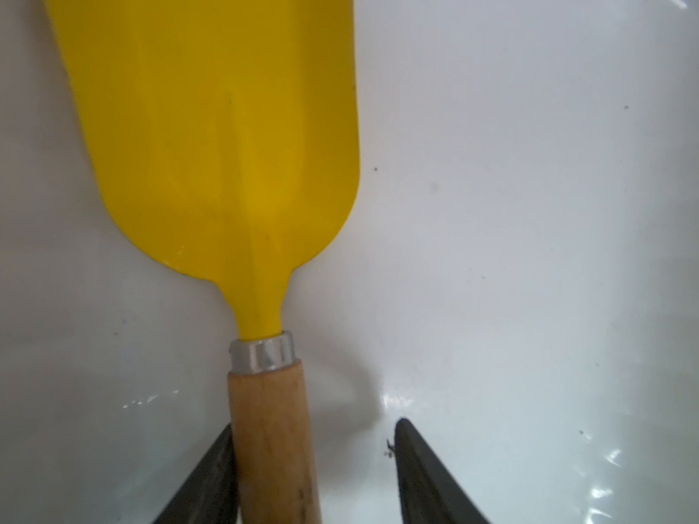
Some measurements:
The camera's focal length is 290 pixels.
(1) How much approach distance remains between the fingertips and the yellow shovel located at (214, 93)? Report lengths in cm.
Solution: 2 centimeters.
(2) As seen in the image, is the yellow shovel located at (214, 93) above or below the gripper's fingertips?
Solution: The yellow shovel located at (214, 93) appears above the gripper's fingertips in the image.
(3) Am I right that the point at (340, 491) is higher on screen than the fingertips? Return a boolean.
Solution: False.
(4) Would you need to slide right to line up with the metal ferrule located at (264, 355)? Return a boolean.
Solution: False
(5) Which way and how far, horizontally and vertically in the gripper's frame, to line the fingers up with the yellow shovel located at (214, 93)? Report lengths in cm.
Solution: It's 3 centimeters left and 9 centimeters up.
